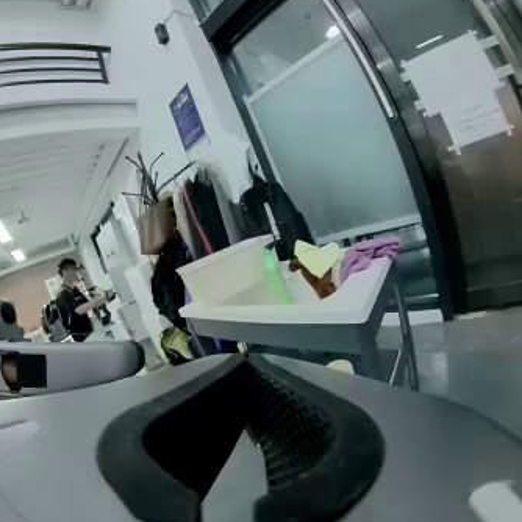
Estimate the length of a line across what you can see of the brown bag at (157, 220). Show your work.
Actual size ≈ 30.7 cm
Edge pixels: (157, 202), (157, 252)
Size in pixels = 252 - 202 = 50 px
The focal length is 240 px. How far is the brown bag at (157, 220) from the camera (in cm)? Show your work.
Distance from the camera = focal length · actual size / size in pixels = 240 · 30.7 / 50 = 147.4 cm
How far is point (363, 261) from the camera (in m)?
0.59
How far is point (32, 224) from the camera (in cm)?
348.4
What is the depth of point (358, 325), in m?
0.42
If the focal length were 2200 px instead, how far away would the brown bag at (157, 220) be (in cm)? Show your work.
Distance from the camera = focal length · actual size / size in pixels = 2200 · 30.7 / 50 = 1350.8 cm
